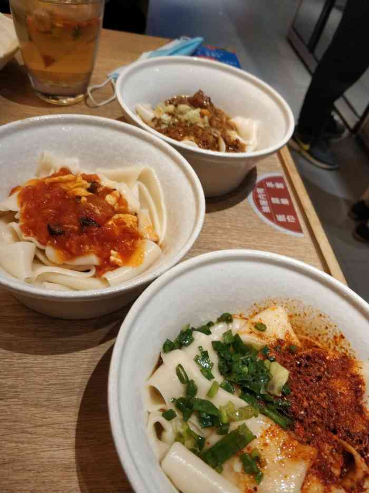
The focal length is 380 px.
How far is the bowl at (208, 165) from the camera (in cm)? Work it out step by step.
Edges: (125, 66), (243, 180)
True size ≈ 16.8 cm
Size in pixels = √((243 − 125)² + (180 − 66)²) = 164 px
Distance = focal length × true size / size in pixels = 380 × 16.8 / 164 = 38.9 cm
